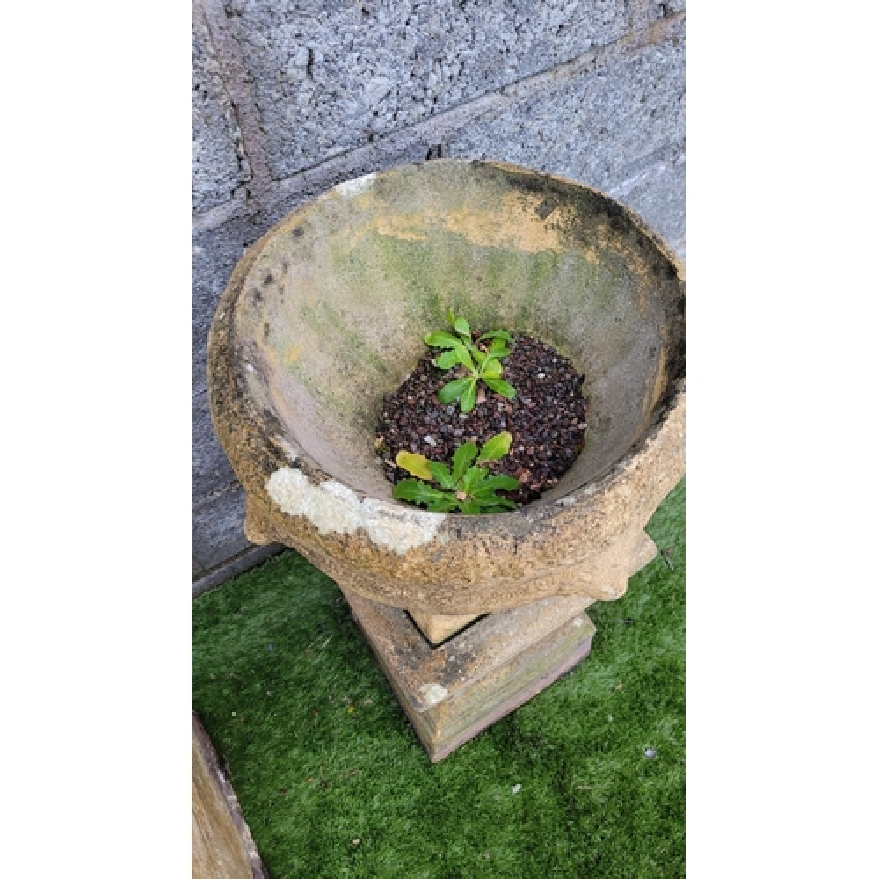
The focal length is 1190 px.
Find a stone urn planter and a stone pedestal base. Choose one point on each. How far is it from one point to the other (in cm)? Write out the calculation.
Stone urn planter: pixel (363, 350), depth: about 139.7 cm
Stone pedestal base: pixel (473, 663), depth: about 149.5 cm
Difference in the image plane: about 40.9 cm
Depth difference = 149.5 - 139.7 = 9.8 cm
Distance = sqrt(difference in the image plane^2 + depth difference^2) = sqrt(40.9^2 + 9.8^2) = 42.1 cm
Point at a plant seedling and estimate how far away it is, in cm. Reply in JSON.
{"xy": [457, 479], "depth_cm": 130.6}
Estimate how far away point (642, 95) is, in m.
1.698
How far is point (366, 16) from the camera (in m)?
1.332
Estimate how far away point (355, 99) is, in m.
1.396
